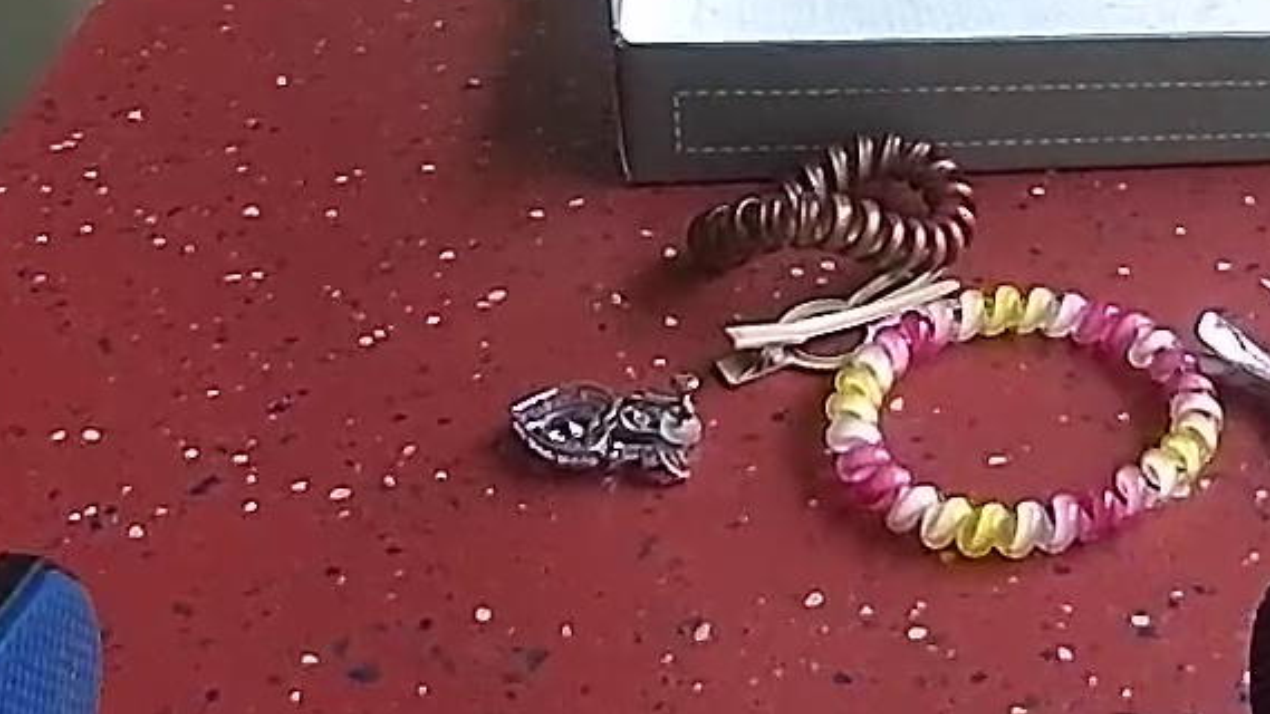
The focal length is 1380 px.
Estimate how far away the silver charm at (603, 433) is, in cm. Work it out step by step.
Actual size ≈ 3.5 cm
Endpoints: (505, 437), (701, 431)
Size in pixels = √((701 - 505)² + (437 - 431)²) = 196 px
Depth = focal length × actual size / size in pixels = 1380 × 3.5 / 196 = 24.6 cm
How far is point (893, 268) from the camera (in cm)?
27.8
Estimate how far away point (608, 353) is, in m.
0.266
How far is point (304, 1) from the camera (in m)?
0.404
